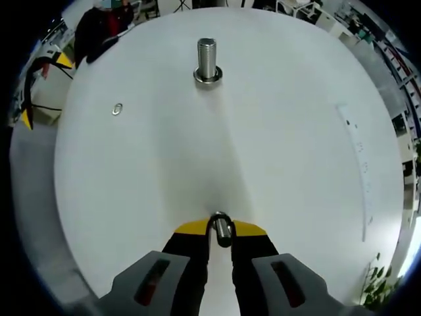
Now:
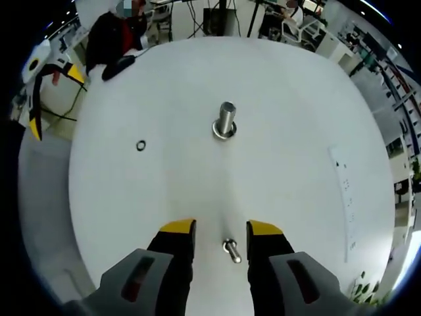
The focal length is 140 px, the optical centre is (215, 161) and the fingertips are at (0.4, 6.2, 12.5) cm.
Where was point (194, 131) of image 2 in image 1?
[175, 84]
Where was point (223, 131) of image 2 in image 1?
[206, 75]
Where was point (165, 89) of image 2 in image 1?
[147, 53]
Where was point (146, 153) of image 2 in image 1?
[124, 115]
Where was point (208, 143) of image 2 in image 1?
[192, 94]
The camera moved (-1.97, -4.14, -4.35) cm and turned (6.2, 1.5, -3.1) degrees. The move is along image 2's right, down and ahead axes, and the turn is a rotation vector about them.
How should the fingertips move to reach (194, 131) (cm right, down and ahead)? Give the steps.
Same point in image 1: (175, 84)
Lens distortion: too large to triangulate
Estimated depth: about 21.7 cm
Right of the camera: about -3.4 cm
Down from the camera: about -4.8 cm
From the fingertips = (right, down, depth) - fingertips = (-3.4, -4.8, 21.7) - (0.4, 6.2, 12.5) = (-3.8, -11.0, 9.2) cm
Between the fingers? no
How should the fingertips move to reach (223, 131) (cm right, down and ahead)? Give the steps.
Same point in image 1: (206, 75)
Lens distortion: too large to triangulate
Estimated depth: about 19.4 cm
Right of the camera = (x - centre x) * depth / focal length = (223 - 215) * 19.4 / 140 = 1.1 cm
Down from the camera = (y - centre y) * depth / focal length = (131 - 161) * 19.4 / 140 = -4.2 cm
From the fingertips = (right, down, depth) - fingertips = (1.1, -4.2, 19.4) - (0.4, 6.2, 12.5) = (0.7, -10.4, 6.9) cm
Between the fingers? no
